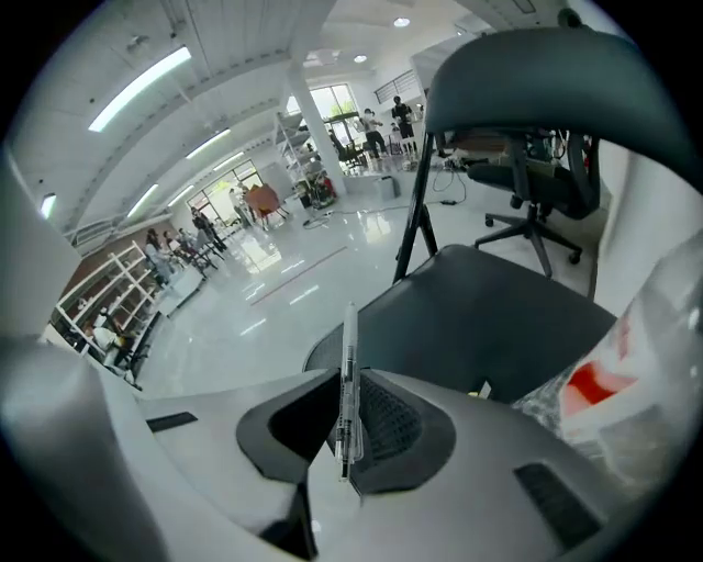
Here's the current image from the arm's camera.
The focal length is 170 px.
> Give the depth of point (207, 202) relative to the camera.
Around 327.4 cm
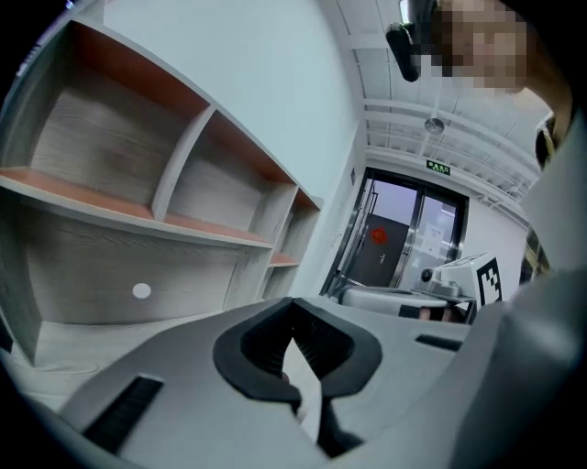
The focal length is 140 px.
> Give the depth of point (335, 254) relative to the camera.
Around 217.6 cm
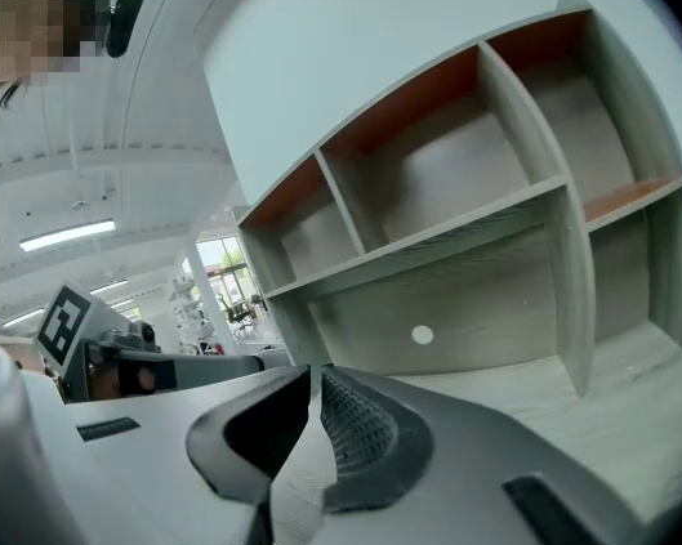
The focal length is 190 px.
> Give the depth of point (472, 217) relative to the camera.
Around 22.9 cm
